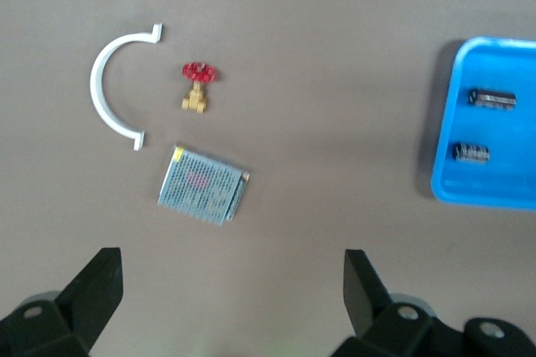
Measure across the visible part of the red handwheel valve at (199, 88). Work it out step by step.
Physical size ≈ 7.7 cm
Opposite edges: (199, 62), (199, 112)
Size in the image = 112 - 62 = 50 px
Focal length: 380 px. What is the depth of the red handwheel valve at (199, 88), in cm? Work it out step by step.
Distance = focal length * physical size / size in the image = 380 * 7.7 / 50 = 58.5 cm
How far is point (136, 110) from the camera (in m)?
0.62
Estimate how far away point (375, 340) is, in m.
0.09
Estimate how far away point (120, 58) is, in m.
0.60
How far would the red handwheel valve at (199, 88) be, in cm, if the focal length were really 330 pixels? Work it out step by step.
Distance = focal length * physical size / size in the image = 330 * 7.7 / 50 = 50.8 cm
